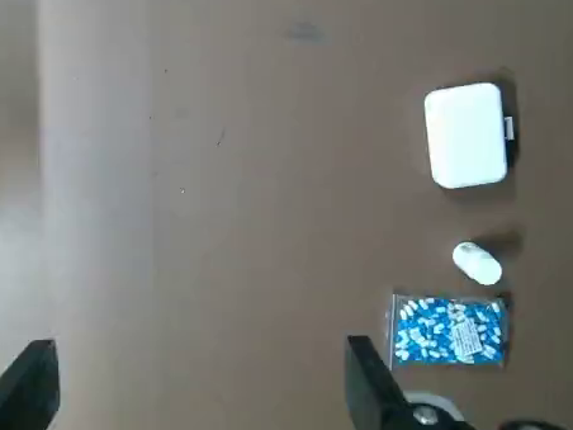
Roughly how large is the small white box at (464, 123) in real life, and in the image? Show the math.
Physical size ≈ 10.6 cm
Edge pixels: (460, 87), (473, 185)
Size in the image = sqrt((473 - 460)^2 + (185 - 87)^2) = 99 px
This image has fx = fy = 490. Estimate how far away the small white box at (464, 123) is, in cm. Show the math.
Depth = focal length * physical size / size in the image = 490 * 10.6 / 99 = 52.5 cm
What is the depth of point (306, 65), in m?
0.550
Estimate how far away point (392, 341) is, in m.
0.588
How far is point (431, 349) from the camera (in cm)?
58.3
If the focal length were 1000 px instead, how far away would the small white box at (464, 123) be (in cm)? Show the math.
Depth = focal length * physical size / size in the image = 1000 * 10.6 / 99 = 107.1 cm
